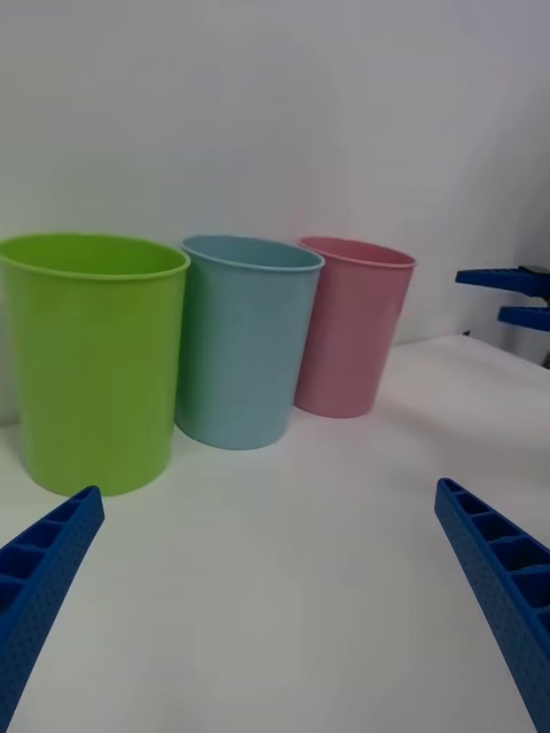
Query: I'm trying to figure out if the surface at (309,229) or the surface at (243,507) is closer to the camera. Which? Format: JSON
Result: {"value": "surface at (243,507)"}
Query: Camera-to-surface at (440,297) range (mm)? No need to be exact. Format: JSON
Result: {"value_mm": 982}
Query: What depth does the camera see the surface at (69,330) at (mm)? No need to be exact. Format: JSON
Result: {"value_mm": 362}
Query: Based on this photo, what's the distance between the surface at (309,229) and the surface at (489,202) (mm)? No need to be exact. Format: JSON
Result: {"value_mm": 490}
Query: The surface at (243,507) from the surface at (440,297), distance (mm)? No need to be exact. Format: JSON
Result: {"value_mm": 726}
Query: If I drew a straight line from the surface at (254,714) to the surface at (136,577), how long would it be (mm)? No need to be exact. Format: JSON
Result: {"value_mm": 137}
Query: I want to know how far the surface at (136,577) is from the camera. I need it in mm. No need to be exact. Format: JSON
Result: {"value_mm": 364}
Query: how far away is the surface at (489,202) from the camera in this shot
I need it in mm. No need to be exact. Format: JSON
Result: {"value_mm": 933}
